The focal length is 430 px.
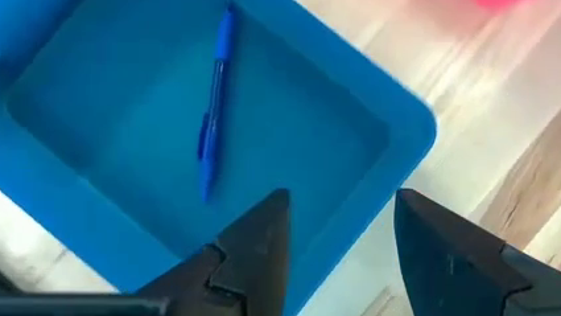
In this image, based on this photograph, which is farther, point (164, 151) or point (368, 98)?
point (164, 151)

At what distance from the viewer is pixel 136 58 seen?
309 millimetres

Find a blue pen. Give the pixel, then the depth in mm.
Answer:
(215, 99), 300 mm

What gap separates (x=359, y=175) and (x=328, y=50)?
0.090 metres

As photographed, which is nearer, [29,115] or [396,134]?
[396,134]

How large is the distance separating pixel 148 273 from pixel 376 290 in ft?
0.500

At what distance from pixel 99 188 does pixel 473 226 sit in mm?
282

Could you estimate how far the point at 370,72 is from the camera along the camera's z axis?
24.8 cm

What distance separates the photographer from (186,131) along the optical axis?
307mm

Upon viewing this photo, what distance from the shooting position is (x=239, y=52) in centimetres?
30.4

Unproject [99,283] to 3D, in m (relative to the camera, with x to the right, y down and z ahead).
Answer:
(-0.126, 0.088, 0.314)

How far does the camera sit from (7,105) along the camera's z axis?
315mm

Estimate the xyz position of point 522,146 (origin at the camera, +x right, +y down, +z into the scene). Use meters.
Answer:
(0.172, -0.008, 0.291)

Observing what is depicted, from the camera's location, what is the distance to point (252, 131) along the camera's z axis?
0.996 ft

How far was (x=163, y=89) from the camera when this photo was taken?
308 millimetres

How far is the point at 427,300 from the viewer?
85mm

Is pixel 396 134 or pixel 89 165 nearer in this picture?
pixel 396 134

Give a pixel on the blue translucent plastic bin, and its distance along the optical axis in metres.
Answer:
(4, 40), 0.287 metres

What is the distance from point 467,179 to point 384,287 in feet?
0.315
